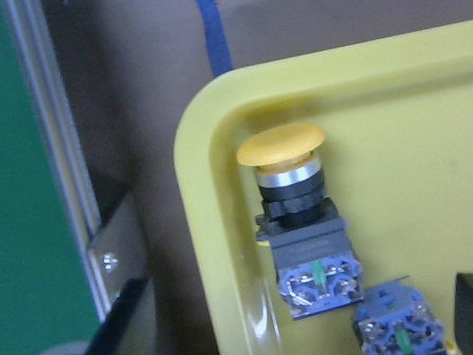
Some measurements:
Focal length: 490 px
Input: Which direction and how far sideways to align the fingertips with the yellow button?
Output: From here, 0.005 meters to the left.
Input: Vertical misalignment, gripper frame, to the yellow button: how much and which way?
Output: Looks like 0.037 meters up.
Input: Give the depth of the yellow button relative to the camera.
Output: Estimated at 0.209 meters.
